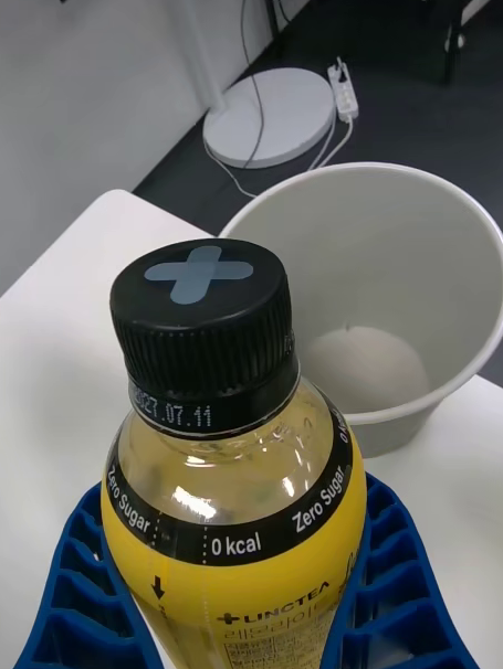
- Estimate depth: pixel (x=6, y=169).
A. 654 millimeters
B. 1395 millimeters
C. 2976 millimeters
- B. 1395 millimeters
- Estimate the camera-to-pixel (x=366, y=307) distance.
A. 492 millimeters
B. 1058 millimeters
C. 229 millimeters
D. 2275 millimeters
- A. 492 millimeters
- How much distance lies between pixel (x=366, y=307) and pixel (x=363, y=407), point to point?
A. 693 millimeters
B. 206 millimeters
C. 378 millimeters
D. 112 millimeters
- D. 112 millimeters
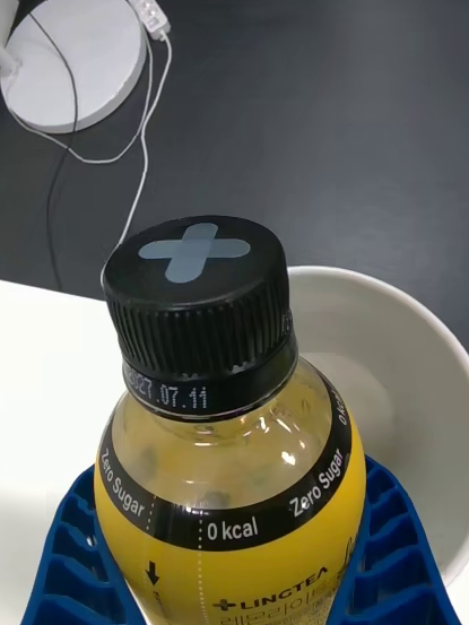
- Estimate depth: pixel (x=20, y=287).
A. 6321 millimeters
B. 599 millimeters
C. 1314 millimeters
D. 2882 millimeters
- B. 599 millimeters
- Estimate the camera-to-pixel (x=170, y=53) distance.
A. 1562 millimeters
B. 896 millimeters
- A. 1562 millimeters
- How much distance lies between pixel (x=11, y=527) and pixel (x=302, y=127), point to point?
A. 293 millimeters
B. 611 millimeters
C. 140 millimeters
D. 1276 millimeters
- D. 1276 millimeters
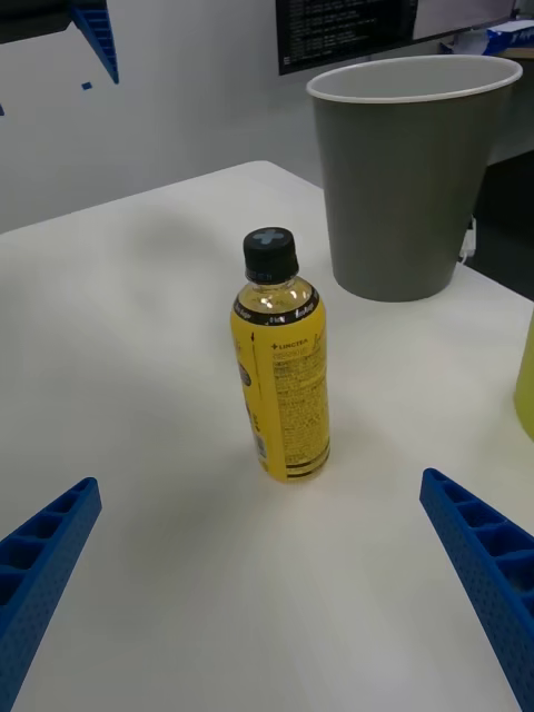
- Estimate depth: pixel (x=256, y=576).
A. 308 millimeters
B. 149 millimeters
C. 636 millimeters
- A. 308 millimeters
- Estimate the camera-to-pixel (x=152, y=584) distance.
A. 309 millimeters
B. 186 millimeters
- A. 309 millimeters
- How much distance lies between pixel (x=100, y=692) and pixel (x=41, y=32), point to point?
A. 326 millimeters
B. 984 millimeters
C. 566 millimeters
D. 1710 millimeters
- C. 566 millimeters
